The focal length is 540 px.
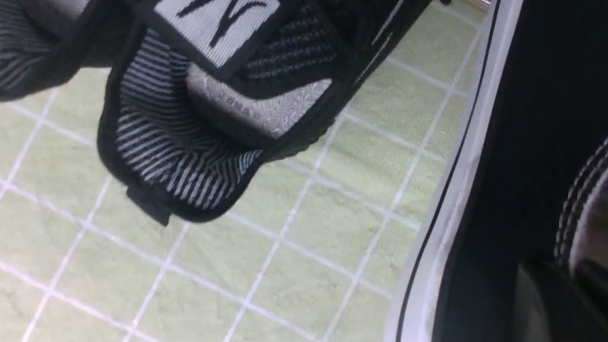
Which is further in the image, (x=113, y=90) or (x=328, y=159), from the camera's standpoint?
(x=328, y=159)

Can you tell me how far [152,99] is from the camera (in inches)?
9.55

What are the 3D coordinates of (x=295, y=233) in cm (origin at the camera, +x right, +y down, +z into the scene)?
(-0.5, 3.5, 30.3)

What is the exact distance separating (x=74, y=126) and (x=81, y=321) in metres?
0.108

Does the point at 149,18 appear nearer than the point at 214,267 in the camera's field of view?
Yes

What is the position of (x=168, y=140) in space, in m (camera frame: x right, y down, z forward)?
(-0.056, -0.013, 0.230)

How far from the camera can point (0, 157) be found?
1.019 ft

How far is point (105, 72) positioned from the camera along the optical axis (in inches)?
12.30

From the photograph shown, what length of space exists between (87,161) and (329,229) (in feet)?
0.458

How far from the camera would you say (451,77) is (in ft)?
0.999

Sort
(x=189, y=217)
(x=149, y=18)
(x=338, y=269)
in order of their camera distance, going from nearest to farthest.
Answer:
(x=149, y=18) < (x=189, y=217) < (x=338, y=269)

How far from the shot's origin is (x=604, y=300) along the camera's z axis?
0.095m

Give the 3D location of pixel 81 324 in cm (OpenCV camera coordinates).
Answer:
(-12.2, 8.4, 30.5)

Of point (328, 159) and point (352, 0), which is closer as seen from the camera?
point (352, 0)

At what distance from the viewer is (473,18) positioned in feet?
1.002

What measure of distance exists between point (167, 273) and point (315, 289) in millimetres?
82

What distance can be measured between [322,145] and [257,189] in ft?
0.145

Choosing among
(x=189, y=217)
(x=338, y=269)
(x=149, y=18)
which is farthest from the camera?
(x=338, y=269)

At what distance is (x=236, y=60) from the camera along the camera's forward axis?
0.550 feet

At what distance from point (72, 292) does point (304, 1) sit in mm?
223

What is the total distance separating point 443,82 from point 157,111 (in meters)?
0.158

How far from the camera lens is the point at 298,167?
0.305m

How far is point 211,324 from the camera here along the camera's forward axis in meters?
0.303
